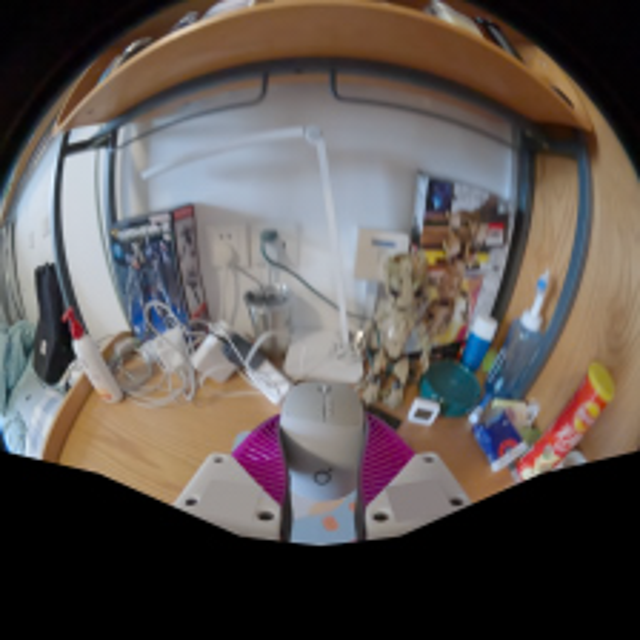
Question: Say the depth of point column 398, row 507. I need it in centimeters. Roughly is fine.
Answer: 6 cm.

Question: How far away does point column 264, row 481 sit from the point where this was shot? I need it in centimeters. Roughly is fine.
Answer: 8 cm.

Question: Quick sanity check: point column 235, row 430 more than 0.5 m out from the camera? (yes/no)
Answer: No.

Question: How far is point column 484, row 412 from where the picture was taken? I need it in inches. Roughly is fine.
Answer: 14 in.

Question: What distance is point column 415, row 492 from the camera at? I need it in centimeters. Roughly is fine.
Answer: 7 cm.

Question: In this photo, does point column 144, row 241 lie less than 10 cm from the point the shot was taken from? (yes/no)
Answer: No.

